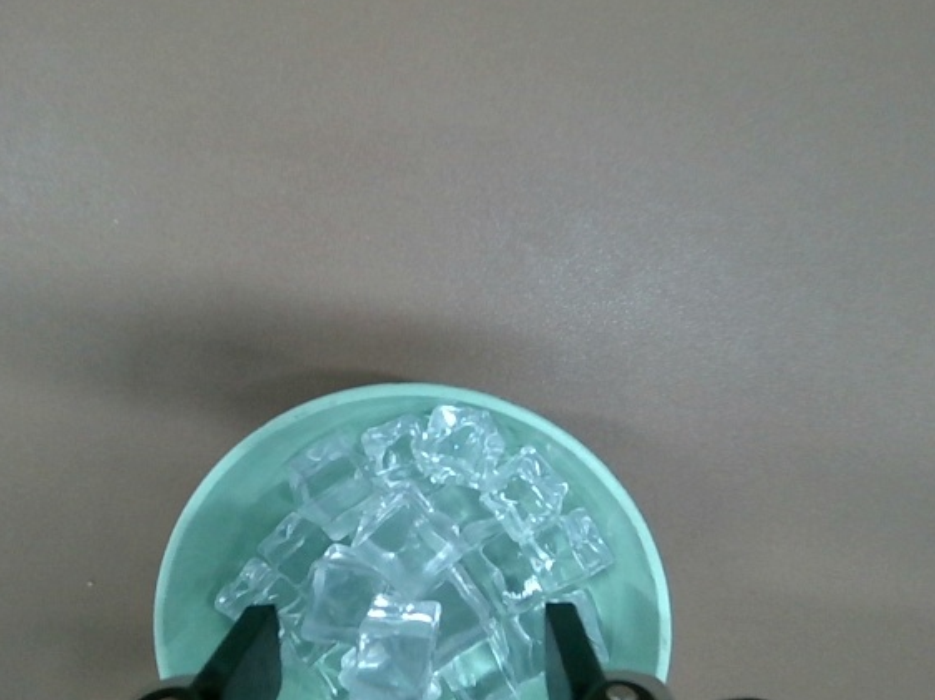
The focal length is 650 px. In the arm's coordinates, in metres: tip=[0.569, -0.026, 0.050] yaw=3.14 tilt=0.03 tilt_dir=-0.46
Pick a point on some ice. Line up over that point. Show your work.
Ice: pixel (390, 652)
Going straight down, the gripper lands at: (418, 587)
Error right in the image ≈ -0.008 m
Error up in the image ≈ -0.019 m
Image right, in the arm's axes = (cos(yaw), sin(yaw)) = (cos(3.14), sin(3.14)) = (-1.000, 0.002)
Image up, in the arm's axes = (-sin(yaw), cos(yaw)) = (-0.002, -1.000)
Move = error right × image right + error up × image up = -0.008 × (-1.000, 0.002) + (-0.019) × (-0.002, -1.000) = (0.008, 0.019) m
Target = tip + move = (0.569, -0.026) + (0.008, 0.019) = (0.577, -0.007) m
Distance to move = √(0.008² + 0.019²) = 0.021 m
Lined up before moving (within 0.02 m)? 0.021 ≥ 0.02, so no
